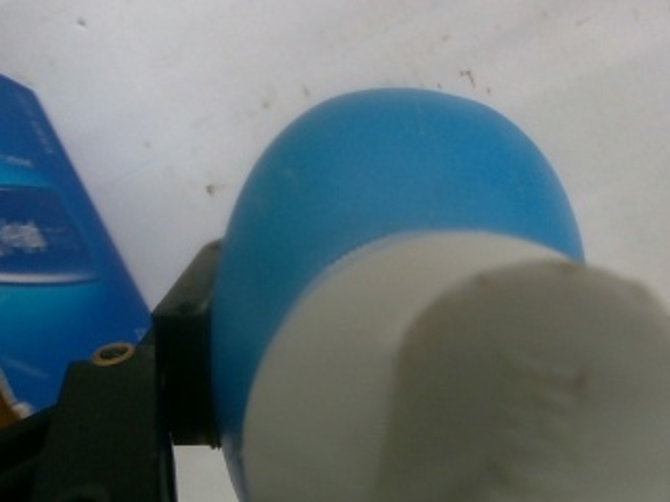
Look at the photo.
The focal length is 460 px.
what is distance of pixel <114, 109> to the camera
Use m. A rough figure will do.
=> 0.34 meters
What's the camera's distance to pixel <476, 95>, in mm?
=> 346 millimeters
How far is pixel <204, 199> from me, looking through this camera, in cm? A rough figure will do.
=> 34 centimeters
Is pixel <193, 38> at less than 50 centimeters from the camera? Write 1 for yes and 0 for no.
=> 1
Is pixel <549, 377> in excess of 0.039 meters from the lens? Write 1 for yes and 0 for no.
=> 1
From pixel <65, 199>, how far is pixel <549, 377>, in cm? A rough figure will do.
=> 33 centimeters
